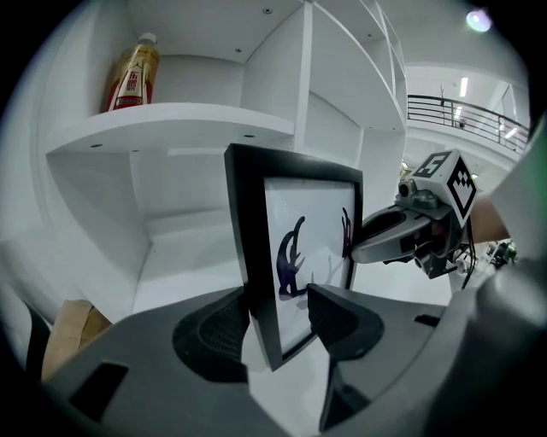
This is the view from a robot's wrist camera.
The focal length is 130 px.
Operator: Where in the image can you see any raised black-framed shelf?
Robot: I can't spot any raised black-framed shelf.
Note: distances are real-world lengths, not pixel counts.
Operator: what is distance between pixel 284,163 and pixel 227,163
Robot: That's roughly 1.3 in.
Operator: Answer this for the image: pixel 317,113 closer to the camera than the shelf at 171,129? Reply YES or NO.
Robot: NO.
